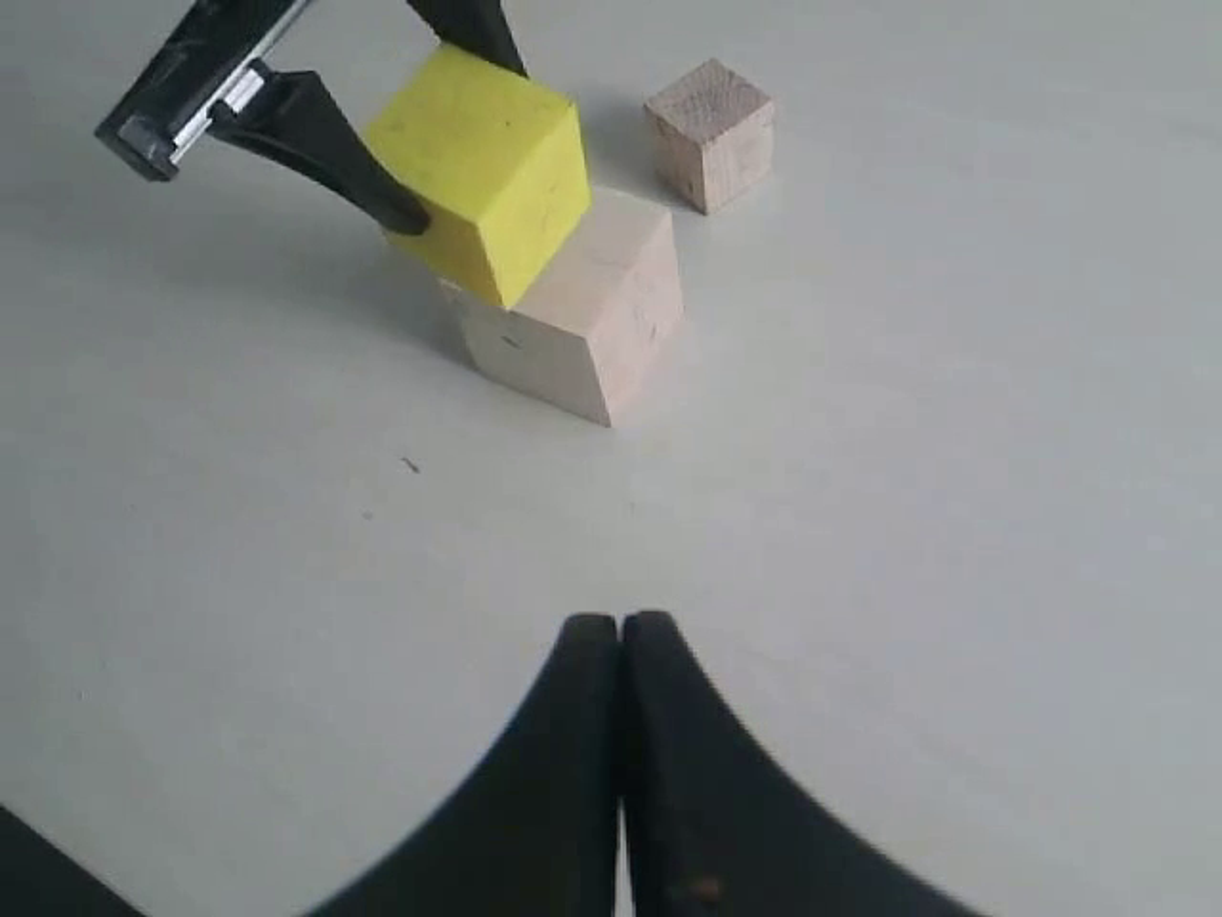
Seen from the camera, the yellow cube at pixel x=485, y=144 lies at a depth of 338 millimeters.
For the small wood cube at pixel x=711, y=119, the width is 72 millimeters.
